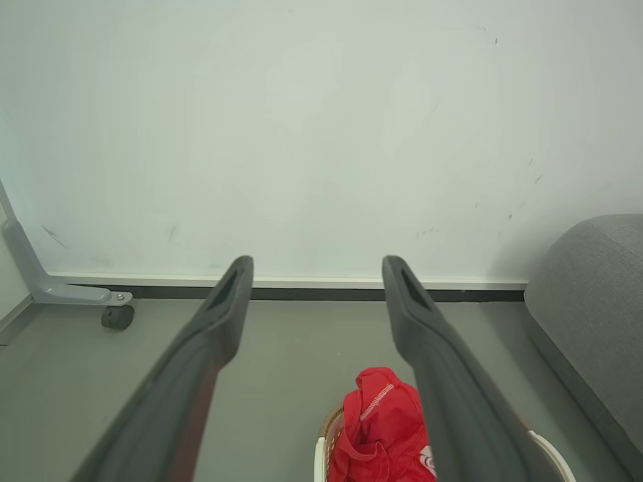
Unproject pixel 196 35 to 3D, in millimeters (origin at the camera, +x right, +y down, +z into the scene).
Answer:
(-207, -343, 544)

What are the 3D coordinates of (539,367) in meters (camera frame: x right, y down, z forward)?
(0.485, 0.282, 0.703)

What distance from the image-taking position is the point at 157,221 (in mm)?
700

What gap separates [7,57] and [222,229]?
0.470 meters

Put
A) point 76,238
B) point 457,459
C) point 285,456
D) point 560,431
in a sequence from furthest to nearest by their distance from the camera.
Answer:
1. point 76,238
2. point 560,431
3. point 285,456
4. point 457,459

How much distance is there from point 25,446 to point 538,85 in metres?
1.112

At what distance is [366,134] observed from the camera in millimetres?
648

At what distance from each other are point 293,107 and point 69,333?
0.682 m

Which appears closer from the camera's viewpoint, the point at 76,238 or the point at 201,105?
the point at 201,105

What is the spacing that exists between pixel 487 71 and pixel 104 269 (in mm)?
909

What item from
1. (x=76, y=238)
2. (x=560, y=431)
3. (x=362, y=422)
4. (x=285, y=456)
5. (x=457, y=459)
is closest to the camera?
(x=457, y=459)

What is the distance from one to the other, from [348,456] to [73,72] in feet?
2.511

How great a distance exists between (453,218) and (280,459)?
605 millimetres

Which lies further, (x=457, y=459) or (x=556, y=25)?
(x=556, y=25)

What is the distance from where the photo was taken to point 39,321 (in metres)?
0.702

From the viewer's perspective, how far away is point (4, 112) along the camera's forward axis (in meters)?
0.567

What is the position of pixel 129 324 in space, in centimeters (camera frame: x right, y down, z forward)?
(-43.5, 19.0, 72.0)

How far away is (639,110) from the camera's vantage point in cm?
66.0

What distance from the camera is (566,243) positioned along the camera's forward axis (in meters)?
0.637

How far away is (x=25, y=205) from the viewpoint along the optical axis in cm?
65.2

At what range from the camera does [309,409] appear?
596 mm

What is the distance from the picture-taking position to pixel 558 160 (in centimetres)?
70.3

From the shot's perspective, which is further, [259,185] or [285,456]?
[259,185]
